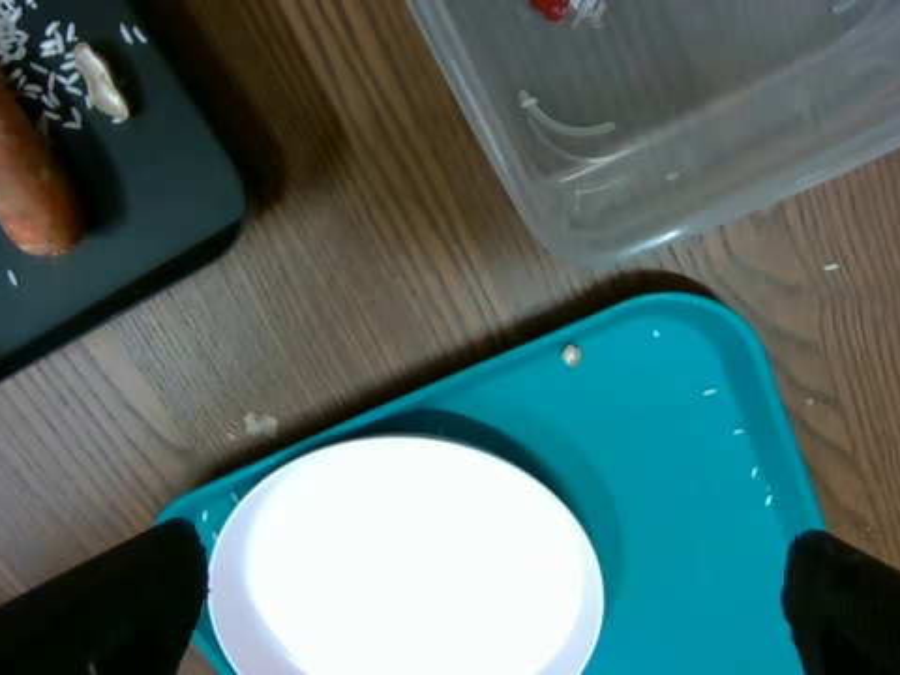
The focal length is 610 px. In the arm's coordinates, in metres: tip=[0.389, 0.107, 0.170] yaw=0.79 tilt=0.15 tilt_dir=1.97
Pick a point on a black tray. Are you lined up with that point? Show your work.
Black tray: at (150, 169)
Where the gripper would land: (474, 289)
Offset right in the image ≈ -0.128 m
Offset up in the image ≈ 0.049 m
Image right, in the arm's axes = (cos(yaw), sin(yaw)) = (cos(0.79), sin(0.79)) = (0.704, 0.710)
Image up, in the arm's axes = (-sin(yaw), cos(yaw)) = (-0.710, 0.704)
Move = offset right × image right + offset up × image up = -0.128 × (0.704, 0.710) + 0.049 × (-0.710, 0.704) = (-0.125, -0.056) m
New position = tip + move = (0.389, 0.107) + (-0.125, -0.056) = (0.264, 0.051) m
Distance to move = √((-0.125)² + (-0.056)²) = 0.137 m
Lined up (within 0.02 m)? 0.137 ≥ 0.02, so no
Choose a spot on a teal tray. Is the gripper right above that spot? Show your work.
Teal tray: at (647, 430)
Where the gripper would land: (474, 289)
Offset right in the image ≈ 0.080 m
Offset up in the image ≈ -0.065 m
Image right, in the arm's axes = (cos(yaw), sin(yaw)) = (cos(0.79), sin(0.79)) = (0.704, 0.710)
Image up, in the arm's axes = (-sin(yaw), cos(yaw)) = (-0.710, 0.704)
Move = offset right × image right + offset up × image up = 0.080 × (0.704, 0.710) + (-0.065) × (-0.710, 0.704) = (0.102, 0.011) m
New position = tip + move = (0.389, 0.107) + (0.102, 0.011) = (0.491, 0.118) m
Distance to move = √(0.102² + 0.011²) = 0.103 m
Lined up (within 0.02 m)? 0.103 ≥ 0.02, so no
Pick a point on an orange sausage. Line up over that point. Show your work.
Orange sausage: at (14, 167)
Where the gripper would land: (474, 289)
Offset right in the image ≈ -0.165 m
Offset up in the image ≈ 0.050 m
Image right, in the arm's axes = (cos(yaw), sin(yaw)) = (cos(0.79), sin(0.79)) = (0.704, 0.710)
Image up, in the arm's axes = (-sin(yaw), cos(yaw)) = (-0.710, 0.704)
Move = offset right × image right + offset up × image up = -0.165 × (0.704, 0.710) + 0.050 × (-0.710, 0.704) = (-0.152, -0.082) m
New position = tip + move = (0.389, 0.107) + (-0.152, -0.082) = (0.237, 0.025) m
Distance to move = √((-0.152)² + (-0.082)²) = 0.173 m
Lined up before the move (within 0.02 m)? 0.173 ≥ 0.02, so no
